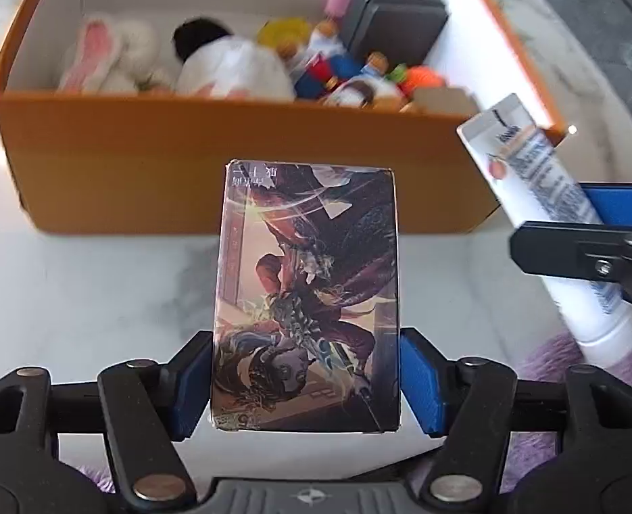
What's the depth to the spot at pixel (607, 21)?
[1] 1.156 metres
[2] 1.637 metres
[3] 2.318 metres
2
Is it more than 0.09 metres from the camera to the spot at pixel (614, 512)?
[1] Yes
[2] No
2
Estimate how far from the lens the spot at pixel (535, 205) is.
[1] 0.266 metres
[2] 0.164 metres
2
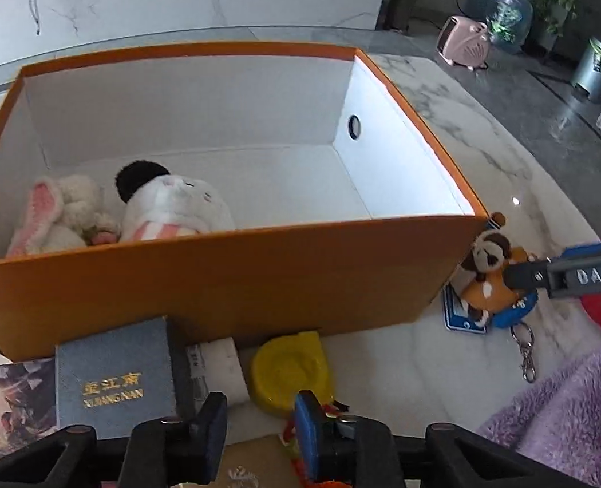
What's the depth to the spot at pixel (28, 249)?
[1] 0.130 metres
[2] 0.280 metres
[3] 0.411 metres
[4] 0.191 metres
4
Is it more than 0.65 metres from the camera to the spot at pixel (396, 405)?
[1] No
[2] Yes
1
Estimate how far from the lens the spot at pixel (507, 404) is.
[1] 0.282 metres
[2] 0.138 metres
1
